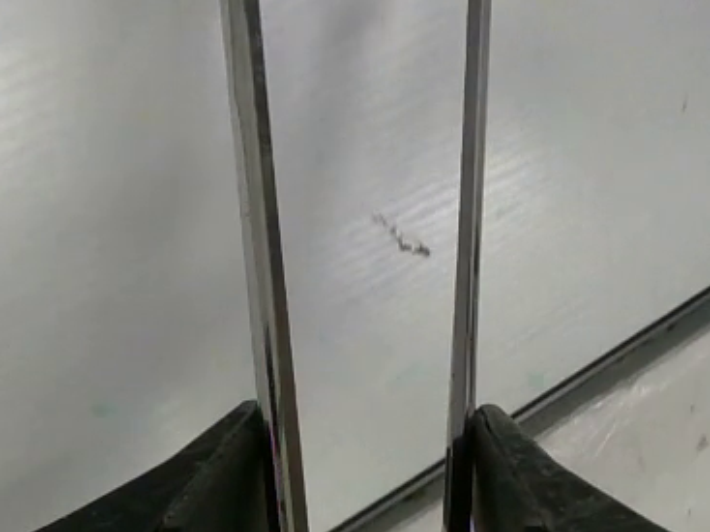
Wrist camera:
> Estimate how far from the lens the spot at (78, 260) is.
22 cm.
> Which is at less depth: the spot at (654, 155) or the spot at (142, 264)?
The spot at (142, 264).
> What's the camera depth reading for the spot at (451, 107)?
24 cm.
